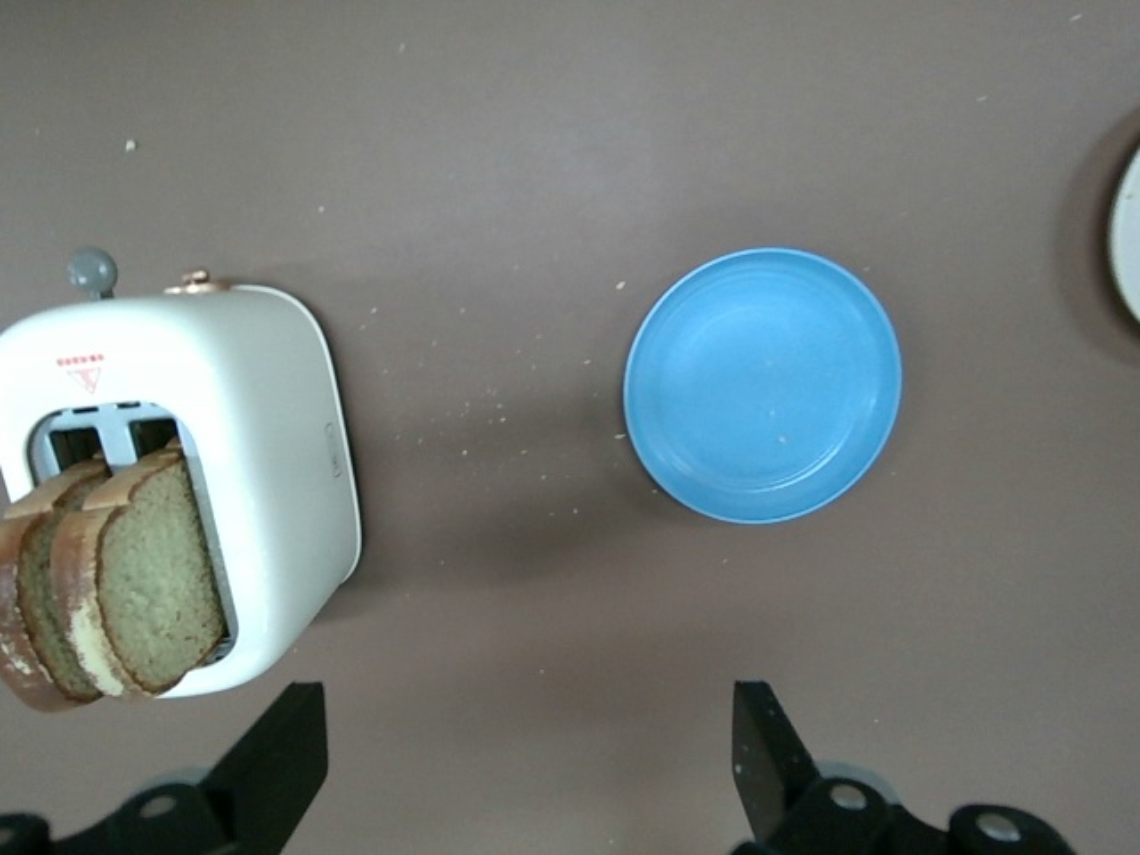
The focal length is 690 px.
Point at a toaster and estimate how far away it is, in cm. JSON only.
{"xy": [207, 364], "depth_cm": 34.9}
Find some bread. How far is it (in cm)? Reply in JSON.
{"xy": [41, 668], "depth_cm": 30.3}
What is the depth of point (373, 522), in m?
0.534
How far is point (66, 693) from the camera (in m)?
0.315
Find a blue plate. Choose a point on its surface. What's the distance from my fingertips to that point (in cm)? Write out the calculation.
Where the fingertips would meet: at (532, 696), depth ~ 16.4 cm
Blue plate: at (766, 366), depth ~ 50.6 cm
Ahead = object depth - fingertip depth = 50.6 - 16.4 = 34.2 cm
Right of the fingertips ~ 15.0 cm
Down from the fingertips ~ -11.3 cm
Straight-line distance = sqrt(ahead**2 + right**2 + down**2) = sqrt(34.2**2 + 15.0**2 + (-11.3)**2) = 39.0 cm
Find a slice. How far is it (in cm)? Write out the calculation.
Position in the image: (132, 570)
Edge pixels: (108, 481), (161, 692)
Size in pixels = sqrt((161 - 108)**2 + (692 - 481)**2) = 218 px
Physical size ~ 10.4 cm
Depth = focal length * physical size / size in pixels = 690 * 10.4 / 218 = 32.9 cm
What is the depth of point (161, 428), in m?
0.377
